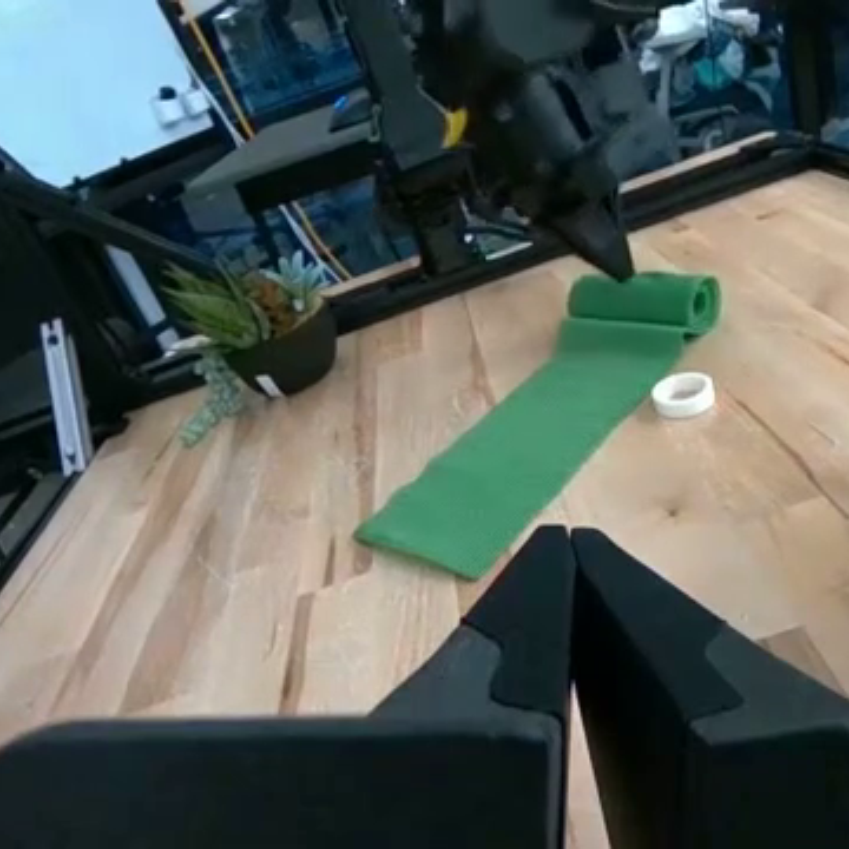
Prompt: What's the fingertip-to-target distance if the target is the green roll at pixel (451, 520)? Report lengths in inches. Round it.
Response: 12

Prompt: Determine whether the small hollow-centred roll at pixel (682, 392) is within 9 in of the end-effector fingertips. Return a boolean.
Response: false

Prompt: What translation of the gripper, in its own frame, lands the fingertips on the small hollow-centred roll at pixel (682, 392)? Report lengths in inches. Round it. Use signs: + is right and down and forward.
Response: [4, 3, 13]

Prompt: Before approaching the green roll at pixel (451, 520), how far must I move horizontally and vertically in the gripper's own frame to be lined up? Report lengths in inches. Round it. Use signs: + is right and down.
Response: [-1, 5]

